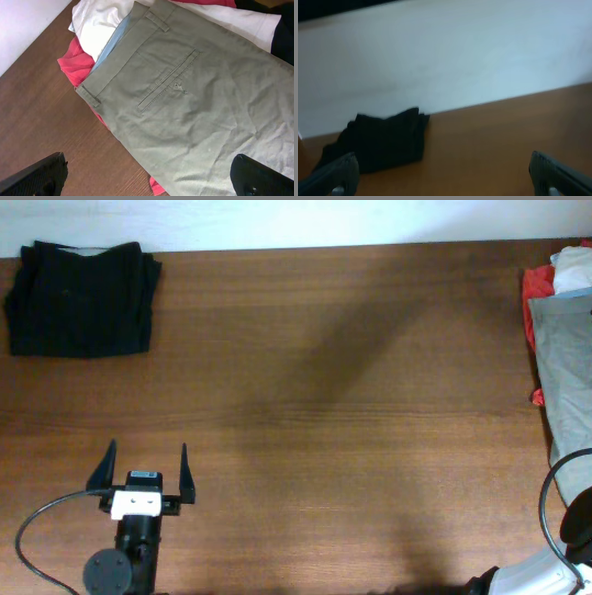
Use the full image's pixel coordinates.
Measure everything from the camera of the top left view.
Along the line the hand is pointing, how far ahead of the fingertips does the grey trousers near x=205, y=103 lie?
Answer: 16.6 cm
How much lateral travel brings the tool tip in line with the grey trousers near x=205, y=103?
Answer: Right by 8.3 cm
